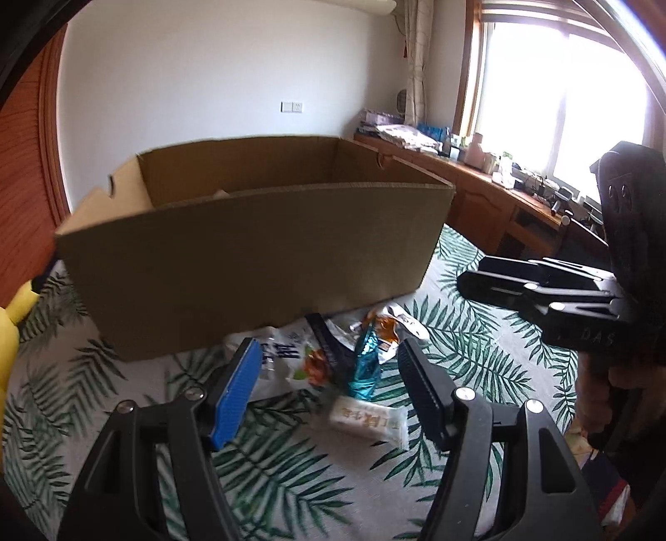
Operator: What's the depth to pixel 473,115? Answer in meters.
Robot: Estimated at 1.378 meters.
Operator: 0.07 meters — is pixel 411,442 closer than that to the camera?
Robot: No
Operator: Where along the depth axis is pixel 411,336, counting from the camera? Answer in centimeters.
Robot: Estimated at 20.4 centimeters.
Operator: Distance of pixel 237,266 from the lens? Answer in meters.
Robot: About 0.149 meters from the camera.
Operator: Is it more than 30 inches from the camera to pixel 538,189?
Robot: Yes
